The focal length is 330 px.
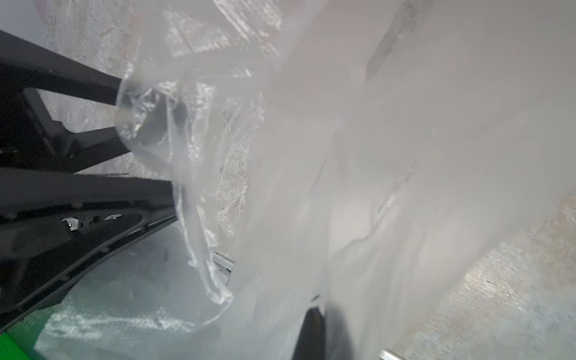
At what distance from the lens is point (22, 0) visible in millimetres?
585

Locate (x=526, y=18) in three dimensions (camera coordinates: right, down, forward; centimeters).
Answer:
(19.1, -12.0, 23.3)

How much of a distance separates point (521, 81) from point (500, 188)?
85 millimetres

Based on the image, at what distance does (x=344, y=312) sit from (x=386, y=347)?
5.3 cm

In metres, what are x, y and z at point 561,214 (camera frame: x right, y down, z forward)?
(0.223, 0.027, 0.250)

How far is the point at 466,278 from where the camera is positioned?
299mm

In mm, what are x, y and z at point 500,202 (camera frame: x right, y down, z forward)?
(184, 18, 271)

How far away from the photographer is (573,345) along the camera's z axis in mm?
265

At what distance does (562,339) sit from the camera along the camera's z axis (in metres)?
0.268

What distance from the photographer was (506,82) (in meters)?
0.247

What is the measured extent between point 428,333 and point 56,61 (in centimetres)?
34.7

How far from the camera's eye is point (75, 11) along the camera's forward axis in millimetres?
515

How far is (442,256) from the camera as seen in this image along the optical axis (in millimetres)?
305

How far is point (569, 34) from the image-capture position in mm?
222

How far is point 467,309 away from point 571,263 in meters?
0.094

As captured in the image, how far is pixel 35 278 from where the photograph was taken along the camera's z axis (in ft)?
0.481

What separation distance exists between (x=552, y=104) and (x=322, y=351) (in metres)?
0.273
